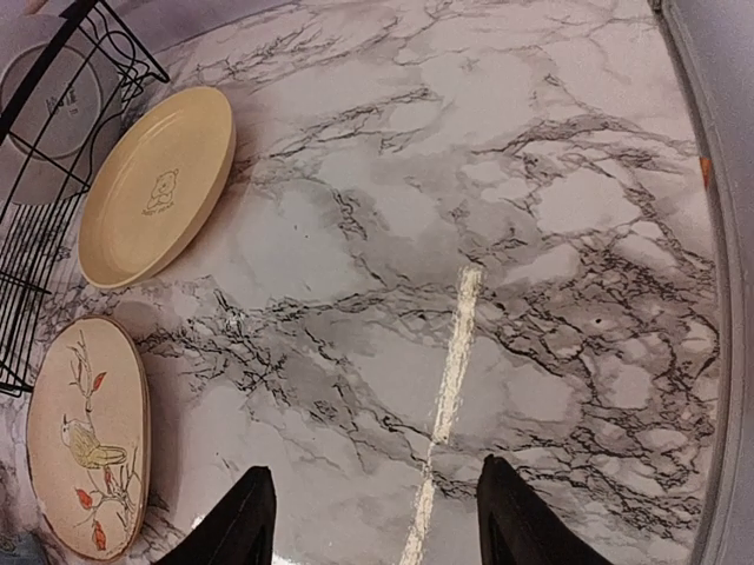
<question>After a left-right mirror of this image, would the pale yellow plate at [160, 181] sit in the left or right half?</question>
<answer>right</answer>
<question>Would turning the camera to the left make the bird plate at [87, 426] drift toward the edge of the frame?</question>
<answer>no</answer>
